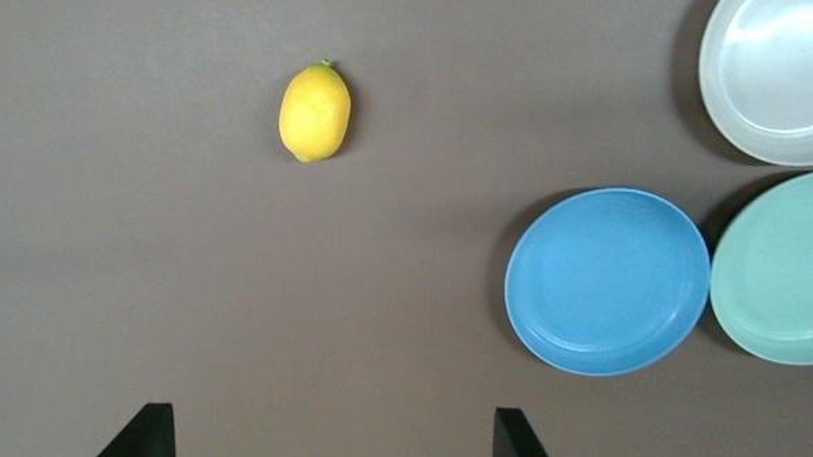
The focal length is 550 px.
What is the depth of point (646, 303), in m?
0.55
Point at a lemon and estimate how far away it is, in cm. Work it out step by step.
Position in the image: (316, 107)
Endpoints: (314, 65), (314, 160)
Size in pixels = 160 - 65 = 95 px
Real size ~ 8.5 cm
Distance = focal length * real size / size in pixels = 550 * 8.5 / 95 = 49.2 cm
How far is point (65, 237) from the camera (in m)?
0.58
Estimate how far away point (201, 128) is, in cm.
54.3
